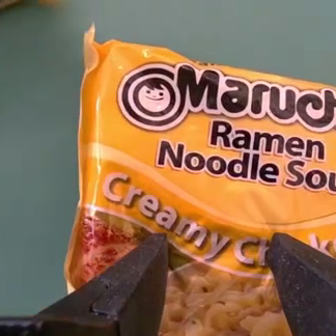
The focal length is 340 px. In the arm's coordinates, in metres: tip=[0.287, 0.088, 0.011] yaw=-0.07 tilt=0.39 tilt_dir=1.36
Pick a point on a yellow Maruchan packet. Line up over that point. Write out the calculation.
Yellow Maruchan packet: pixel (272, 156)
Going straight down, the gripper lands at: (221, 248)
Gap right in the picture ≈ 0.014 m
Gap up in the picture ≈ 0.029 m
Picture right, in the arm's axes = (cos(yaw), sin(yaw)) = (cos(-0.07), sin(-0.07)) = (0.998, -0.070)
Picture up, in the arm's axes = (-sin(yaw), cos(yaw)) = (0.070, 0.998)
Move = gap right × picture right + gap up × picture up = 0.014 × (0.998, -0.070) + 0.029 × (0.070, 0.998) = (0.016, 0.028) m
New position = tip + move = (0.287, 0.088) + (0.016, 0.028) = (0.303, 0.116) m
Distance to move = √(0.016² + 0.028²) = 0.032 m
Already lined up (within 0.02 m)? 0.032 ≥ 0.02, so no
